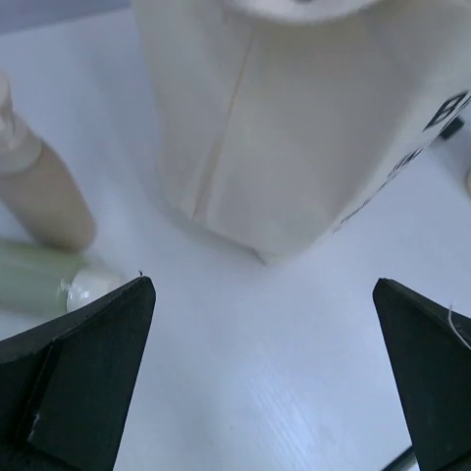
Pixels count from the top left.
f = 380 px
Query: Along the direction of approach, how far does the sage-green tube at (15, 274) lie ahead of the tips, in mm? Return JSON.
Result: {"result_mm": 110}
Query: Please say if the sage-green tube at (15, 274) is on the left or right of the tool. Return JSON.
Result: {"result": "left"}
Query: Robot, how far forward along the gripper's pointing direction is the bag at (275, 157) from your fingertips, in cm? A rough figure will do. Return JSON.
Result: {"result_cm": 14}
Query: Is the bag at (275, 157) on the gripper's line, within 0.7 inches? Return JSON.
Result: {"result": false}
